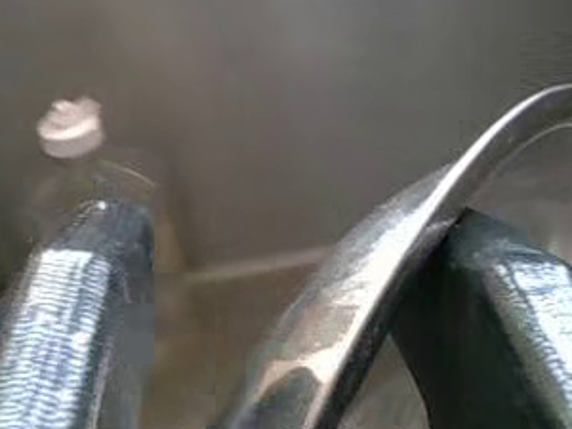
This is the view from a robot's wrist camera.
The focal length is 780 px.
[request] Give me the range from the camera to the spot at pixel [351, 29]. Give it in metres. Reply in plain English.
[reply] That's 0.422 m.
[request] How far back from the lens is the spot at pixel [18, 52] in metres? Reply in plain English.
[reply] 0.397 m, roughly.
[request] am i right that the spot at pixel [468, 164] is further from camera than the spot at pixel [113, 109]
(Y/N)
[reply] N.
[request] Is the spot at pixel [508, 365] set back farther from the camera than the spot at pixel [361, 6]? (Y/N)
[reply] N.
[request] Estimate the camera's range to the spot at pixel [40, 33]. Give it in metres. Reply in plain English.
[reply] It's about 0.394 m away.
